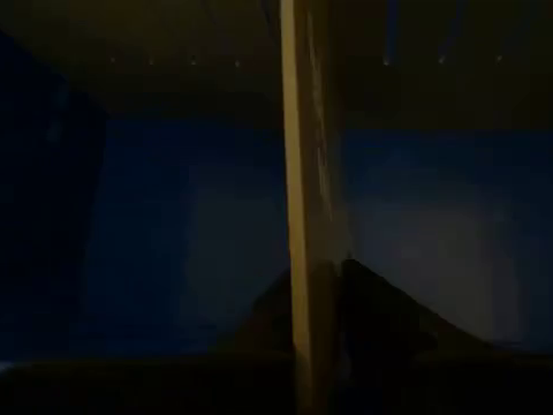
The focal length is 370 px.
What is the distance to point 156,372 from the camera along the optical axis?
3.5 centimetres

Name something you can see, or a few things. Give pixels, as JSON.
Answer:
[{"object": "sheet", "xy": [308, 232]}]

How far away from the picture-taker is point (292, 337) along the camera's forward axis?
0.063 m

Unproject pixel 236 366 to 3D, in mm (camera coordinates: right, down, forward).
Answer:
(-4, 15, 35)

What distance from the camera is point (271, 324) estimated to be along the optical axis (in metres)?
0.066

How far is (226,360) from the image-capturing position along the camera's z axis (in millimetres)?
35

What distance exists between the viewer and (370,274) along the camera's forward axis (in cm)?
9.1

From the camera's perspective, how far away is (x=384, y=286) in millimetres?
83

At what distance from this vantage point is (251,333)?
0.063 metres

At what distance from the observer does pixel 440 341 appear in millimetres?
59

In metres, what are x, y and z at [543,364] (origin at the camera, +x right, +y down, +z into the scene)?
(0.025, 0.015, 0.034)
